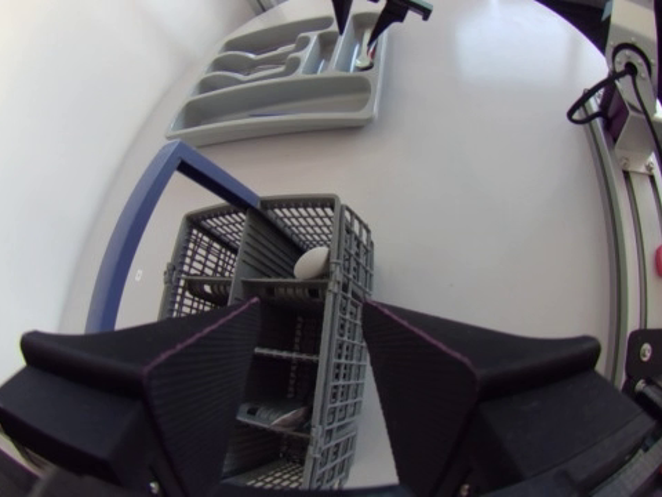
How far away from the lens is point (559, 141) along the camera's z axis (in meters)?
0.279

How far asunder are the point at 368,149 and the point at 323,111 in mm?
109

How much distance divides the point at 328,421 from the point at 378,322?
0.114 m

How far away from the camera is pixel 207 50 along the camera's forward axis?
795 mm

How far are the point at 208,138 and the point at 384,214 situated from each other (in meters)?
0.315

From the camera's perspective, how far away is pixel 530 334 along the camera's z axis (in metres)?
0.232

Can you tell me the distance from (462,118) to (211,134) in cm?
36.5

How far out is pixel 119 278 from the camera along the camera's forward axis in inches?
4.75

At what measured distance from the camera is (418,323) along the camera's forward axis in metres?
0.075

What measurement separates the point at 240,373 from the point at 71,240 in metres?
0.694

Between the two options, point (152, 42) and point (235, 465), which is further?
point (152, 42)

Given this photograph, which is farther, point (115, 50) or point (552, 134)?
point (115, 50)

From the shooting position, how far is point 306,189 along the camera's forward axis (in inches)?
14.78

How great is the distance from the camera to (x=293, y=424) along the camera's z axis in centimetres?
16.3

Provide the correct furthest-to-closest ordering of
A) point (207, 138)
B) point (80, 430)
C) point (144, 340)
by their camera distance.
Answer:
point (207, 138)
point (144, 340)
point (80, 430)

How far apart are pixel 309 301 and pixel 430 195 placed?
0.581 ft

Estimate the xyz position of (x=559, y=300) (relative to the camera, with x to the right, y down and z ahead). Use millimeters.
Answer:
(212, 52, 231)

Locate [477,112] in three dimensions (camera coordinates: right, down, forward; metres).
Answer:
(0.185, -0.164, 0.331)

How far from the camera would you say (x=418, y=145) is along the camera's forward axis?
343mm

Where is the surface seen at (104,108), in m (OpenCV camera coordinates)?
(-0.532, -0.322, 0.539)

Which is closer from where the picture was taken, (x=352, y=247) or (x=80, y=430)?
(x=80, y=430)

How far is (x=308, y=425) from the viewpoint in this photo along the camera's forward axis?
0.168m

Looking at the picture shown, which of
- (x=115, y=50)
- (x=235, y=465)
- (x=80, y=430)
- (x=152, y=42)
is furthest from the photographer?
(x=152, y=42)
